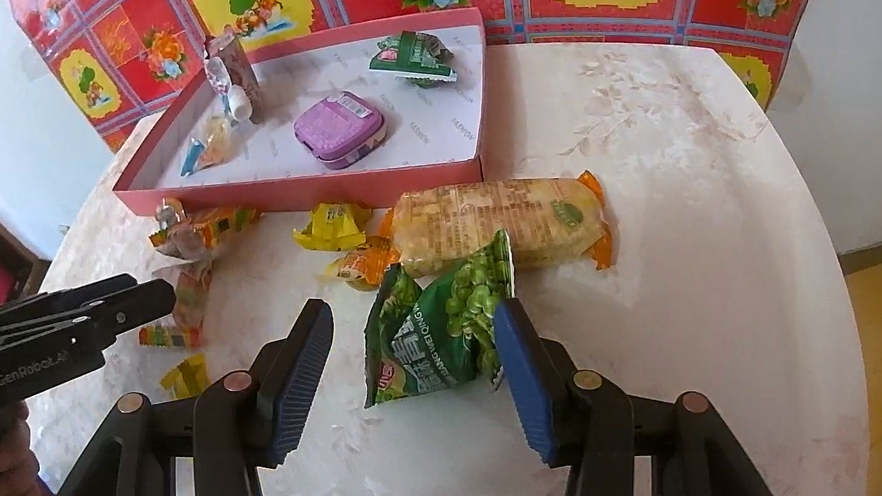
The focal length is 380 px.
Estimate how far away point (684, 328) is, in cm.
12.3
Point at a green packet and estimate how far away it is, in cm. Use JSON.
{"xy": [415, 56], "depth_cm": 22.9}
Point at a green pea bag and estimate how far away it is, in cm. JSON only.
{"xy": [446, 332], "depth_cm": 12.5}
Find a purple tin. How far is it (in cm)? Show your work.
Location: (340, 130)
Edges: (314, 157), (368, 102)
Span in the image = √((368 − 314)² + (157 − 102)²) = 77 px
Physical span ≈ 4.8 cm
Depth = focal length × physical span ÷ span in the image = 380 × 4.8 ÷ 77 = 23.7 cm
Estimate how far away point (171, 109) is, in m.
0.296
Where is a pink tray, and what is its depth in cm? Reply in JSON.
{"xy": [303, 189], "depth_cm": 19.1}
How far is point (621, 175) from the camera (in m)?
0.177
